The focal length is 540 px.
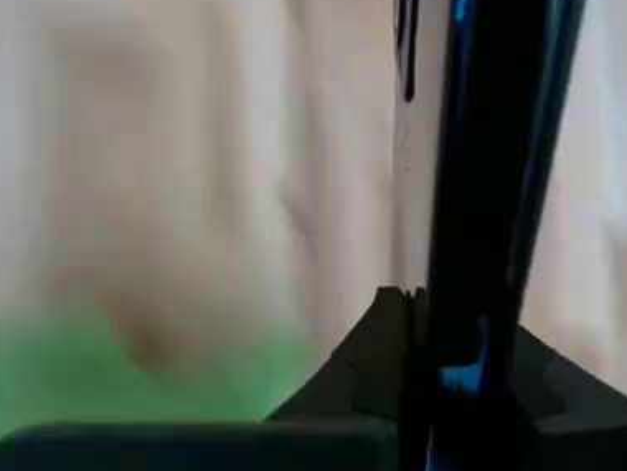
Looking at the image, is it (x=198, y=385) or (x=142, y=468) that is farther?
(x=198, y=385)

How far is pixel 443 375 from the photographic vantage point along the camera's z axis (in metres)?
0.06

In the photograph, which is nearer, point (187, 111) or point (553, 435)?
point (553, 435)

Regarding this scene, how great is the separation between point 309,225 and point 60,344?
0.319 ft

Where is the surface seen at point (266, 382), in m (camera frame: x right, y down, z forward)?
(-0.017, 0.057, 0.213)

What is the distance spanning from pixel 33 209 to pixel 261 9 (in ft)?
0.37

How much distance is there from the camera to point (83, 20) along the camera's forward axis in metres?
0.20

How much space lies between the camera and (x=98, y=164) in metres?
0.20

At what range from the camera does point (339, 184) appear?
0.22 meters

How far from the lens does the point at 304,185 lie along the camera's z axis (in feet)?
0.72

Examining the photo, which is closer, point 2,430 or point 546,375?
point 546,375

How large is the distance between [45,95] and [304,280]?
0.11 meters

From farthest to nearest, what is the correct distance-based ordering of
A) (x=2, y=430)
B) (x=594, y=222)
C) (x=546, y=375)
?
(x=594, y=222)
(x=2, y=430)
(x=546, y=375)

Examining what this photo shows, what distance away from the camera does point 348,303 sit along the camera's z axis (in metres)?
0.22

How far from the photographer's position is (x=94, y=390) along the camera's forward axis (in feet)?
0.65

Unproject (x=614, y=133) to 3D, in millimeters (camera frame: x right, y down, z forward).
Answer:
(156, -53, 258)

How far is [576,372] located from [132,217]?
0.17 meters

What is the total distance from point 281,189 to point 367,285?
0.174ft

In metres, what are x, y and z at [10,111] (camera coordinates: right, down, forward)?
(-0.103, -0.043, 0.196)

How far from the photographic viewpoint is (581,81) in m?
0.25

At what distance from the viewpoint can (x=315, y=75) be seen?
22.3cm

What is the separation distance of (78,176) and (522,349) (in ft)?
0.57

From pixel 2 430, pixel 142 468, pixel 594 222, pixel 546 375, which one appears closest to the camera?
pixel 142 468
